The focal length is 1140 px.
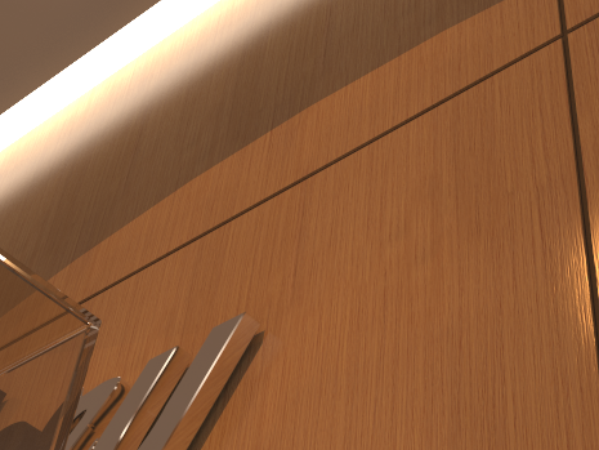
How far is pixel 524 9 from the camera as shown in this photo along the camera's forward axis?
1.61 metres

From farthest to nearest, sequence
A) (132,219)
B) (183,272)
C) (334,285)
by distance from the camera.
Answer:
(132,219) → (183,272) → (334,285)

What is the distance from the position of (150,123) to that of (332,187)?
0.73 meters

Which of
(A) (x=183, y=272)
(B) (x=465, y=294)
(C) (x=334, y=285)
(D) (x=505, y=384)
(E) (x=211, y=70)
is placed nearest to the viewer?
(D) (x=505, y=384)

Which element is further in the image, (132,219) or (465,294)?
(132,219)

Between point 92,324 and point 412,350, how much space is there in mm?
432

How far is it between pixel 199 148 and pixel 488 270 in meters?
0.86

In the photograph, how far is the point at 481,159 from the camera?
57.8 inches

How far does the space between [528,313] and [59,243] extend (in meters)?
1.23

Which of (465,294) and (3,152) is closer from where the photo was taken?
(465,294)

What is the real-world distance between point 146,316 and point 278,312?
332 mm

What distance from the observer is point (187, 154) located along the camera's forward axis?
6.86 feet

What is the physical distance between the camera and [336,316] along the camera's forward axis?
58.4 inches

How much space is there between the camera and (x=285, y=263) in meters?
1.64

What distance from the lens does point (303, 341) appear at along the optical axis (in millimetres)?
1501

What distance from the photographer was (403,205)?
5.00 ft

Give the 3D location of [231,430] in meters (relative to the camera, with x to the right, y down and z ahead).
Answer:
(-0.09, 0.26, 1.50)

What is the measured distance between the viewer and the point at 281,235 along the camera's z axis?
170 centimetres

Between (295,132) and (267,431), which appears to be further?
(295,132)

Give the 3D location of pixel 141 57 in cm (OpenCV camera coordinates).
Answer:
(-36, -38, 257)

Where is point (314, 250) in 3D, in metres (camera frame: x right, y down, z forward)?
(0.02, 0.04, 1.61)

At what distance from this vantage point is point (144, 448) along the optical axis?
1.53 meters

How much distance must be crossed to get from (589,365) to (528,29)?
0.59 meters
